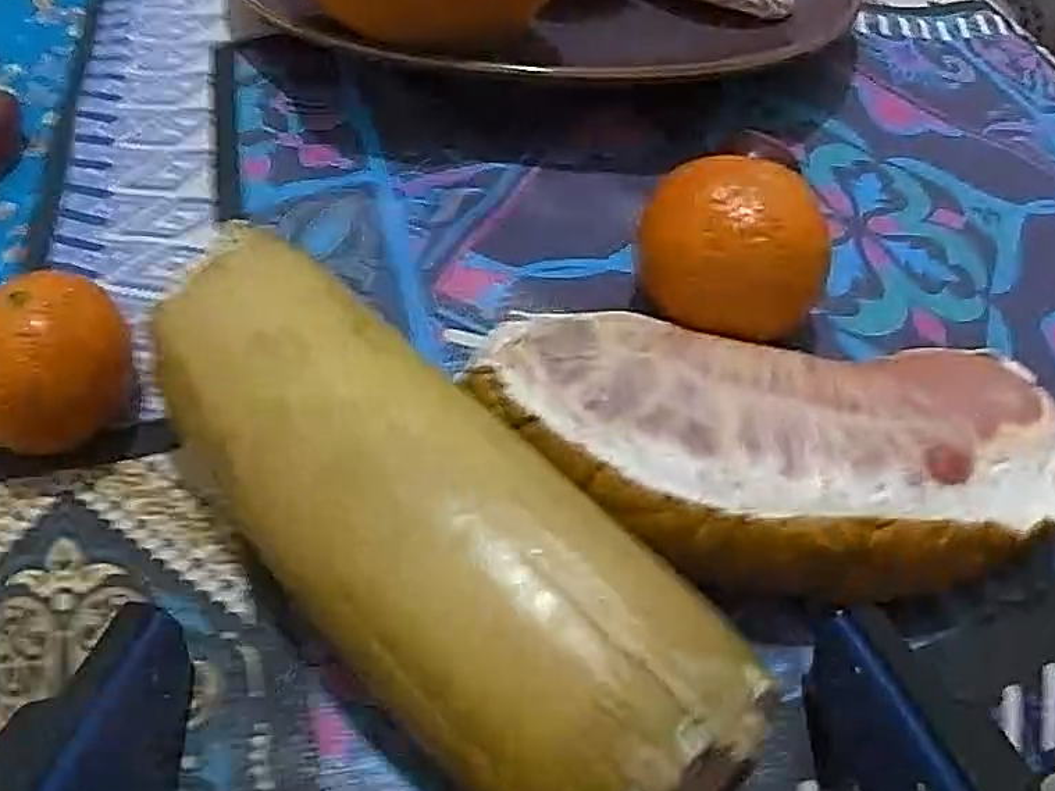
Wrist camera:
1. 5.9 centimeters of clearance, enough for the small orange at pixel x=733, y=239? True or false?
true
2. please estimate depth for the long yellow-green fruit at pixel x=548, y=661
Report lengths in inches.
around 3.5 inches
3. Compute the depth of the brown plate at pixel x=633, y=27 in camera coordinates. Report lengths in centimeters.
around 22.5 centimeters
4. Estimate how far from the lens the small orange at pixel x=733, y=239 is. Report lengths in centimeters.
around 14.2 centimeters
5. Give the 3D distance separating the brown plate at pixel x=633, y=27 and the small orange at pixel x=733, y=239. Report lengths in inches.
around 4.4 inches
